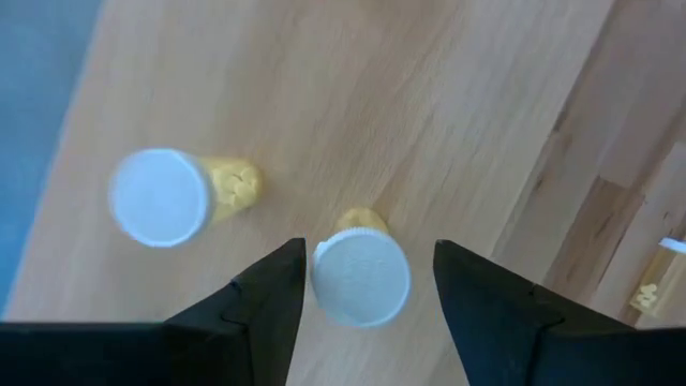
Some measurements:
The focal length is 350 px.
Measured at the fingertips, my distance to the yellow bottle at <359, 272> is 20 mm.
